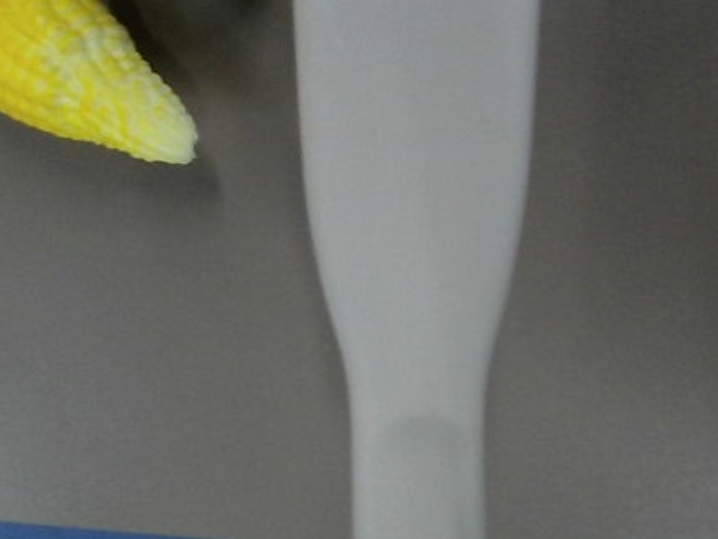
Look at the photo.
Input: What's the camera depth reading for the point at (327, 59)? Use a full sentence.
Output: Along the camera's viewing axis, the point at (327, 59) is 5 in out.
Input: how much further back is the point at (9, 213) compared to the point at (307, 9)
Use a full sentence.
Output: From the camera, the point at (9, 213) is more distant than the point at (307, 9) by 5 in.
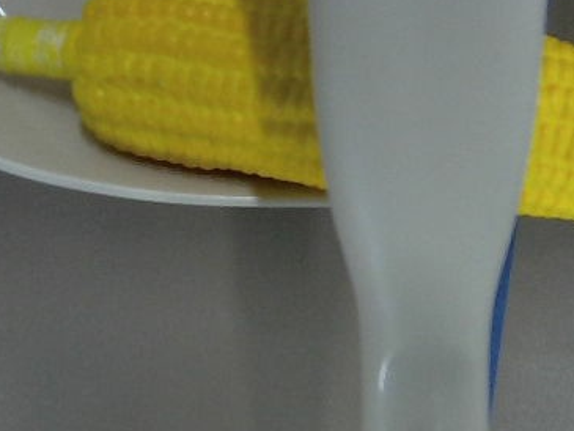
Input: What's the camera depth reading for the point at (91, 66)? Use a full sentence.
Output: Along the camera's viewing axis, the point at (91, 66) is 8 in out.
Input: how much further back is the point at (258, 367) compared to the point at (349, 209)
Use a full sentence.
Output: From the camera, the point at (258, 367) is more distant than the point at (349, 209) by 5 in.
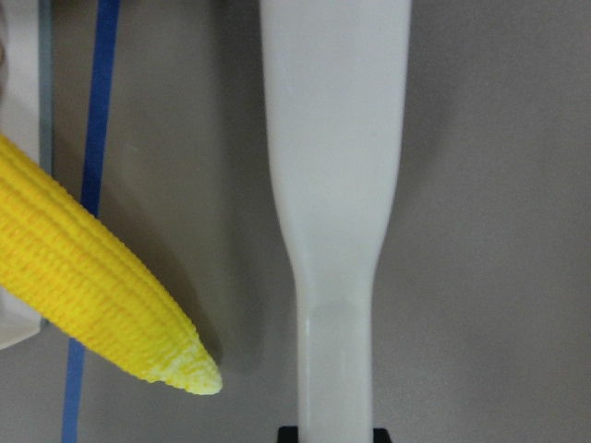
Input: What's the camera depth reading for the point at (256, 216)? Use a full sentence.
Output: Along the camera's viewing axis, the point at (256, 216) is 8 in out.
